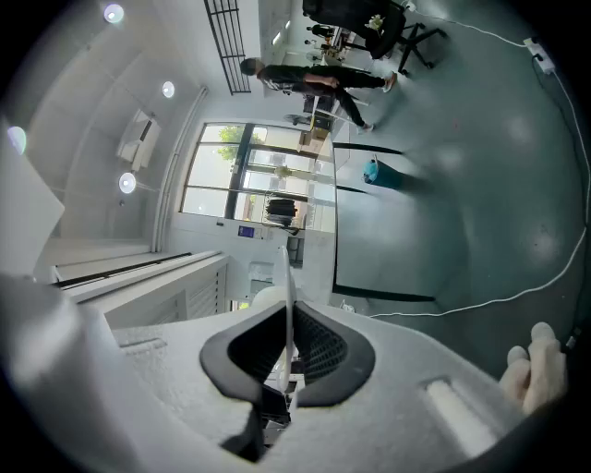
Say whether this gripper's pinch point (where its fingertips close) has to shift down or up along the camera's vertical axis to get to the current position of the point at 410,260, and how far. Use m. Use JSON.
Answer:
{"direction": "down", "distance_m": 0.155}

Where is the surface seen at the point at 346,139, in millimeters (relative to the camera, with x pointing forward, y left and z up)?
(2269, -1035, 1823)

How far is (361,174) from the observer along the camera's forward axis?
1.76 meters

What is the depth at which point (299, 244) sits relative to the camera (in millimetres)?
3989

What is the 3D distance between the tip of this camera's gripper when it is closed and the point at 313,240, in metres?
0.98

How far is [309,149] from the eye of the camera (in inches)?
161.77

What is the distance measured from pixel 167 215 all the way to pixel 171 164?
170.1 cm

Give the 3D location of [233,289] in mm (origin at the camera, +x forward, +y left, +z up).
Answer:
(4010, 1853, -1726)

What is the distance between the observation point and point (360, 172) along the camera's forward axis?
1.80m

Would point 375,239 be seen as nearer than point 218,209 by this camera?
Yes

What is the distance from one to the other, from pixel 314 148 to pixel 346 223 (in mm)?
3278

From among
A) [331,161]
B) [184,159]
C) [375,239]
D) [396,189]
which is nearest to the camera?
[331,161]

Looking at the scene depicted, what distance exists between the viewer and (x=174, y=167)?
3576mm

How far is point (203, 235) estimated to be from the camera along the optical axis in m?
3.93

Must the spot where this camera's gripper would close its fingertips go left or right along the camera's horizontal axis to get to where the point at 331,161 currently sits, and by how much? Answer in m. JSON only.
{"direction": "right", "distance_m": 0.257}

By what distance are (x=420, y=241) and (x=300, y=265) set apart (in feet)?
10.44

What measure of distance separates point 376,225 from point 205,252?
12.266ft

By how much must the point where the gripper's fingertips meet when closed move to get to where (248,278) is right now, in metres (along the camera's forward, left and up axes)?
(3.667, 1.232, -1.201)

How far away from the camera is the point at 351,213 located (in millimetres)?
1911

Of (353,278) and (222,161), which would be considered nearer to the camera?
(353,278)

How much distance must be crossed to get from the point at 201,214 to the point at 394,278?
4880 mm

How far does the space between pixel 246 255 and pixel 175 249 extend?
2508mm

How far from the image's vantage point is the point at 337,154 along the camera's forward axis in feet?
8.47

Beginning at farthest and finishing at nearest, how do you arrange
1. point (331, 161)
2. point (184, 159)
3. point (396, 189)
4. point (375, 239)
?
point (184, 159)
point (375, 239)
point (396, 189)
point (331, 161)

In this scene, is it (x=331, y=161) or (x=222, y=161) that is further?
(x=222, y=161)

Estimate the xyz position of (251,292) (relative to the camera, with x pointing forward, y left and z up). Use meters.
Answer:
(3.627, 1.132, -1.607)

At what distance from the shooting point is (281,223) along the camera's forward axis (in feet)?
13.47
